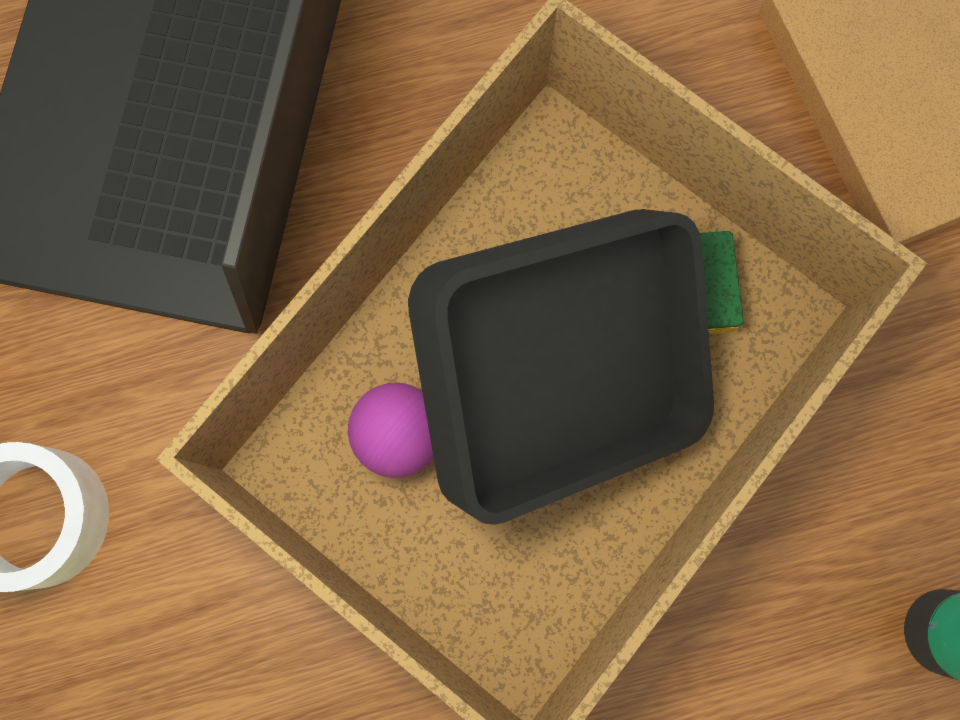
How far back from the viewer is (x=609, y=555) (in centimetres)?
72.9

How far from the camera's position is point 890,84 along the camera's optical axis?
29.93 inches

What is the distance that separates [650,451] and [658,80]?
248mm

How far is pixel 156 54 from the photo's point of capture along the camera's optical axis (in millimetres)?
787

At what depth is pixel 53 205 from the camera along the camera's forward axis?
768 mm

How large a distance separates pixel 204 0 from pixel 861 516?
0.64 meters

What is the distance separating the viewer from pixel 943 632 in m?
0.66

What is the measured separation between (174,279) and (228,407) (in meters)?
0.15

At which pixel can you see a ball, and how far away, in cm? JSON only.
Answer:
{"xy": [391, 430], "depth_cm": 67.9}

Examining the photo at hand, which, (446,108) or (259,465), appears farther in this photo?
(446,108)

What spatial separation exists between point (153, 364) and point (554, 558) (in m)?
0.33

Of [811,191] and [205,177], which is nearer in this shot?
[811,191]

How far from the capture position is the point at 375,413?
26.92 inches

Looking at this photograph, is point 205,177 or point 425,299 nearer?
point 425,299

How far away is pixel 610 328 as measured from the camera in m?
0.69

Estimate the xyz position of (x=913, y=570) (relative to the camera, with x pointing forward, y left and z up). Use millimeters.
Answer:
(729, -312, -151)

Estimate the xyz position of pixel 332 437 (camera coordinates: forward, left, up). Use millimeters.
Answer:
(745, 108, -57)

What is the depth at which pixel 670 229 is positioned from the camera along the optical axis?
685 mm
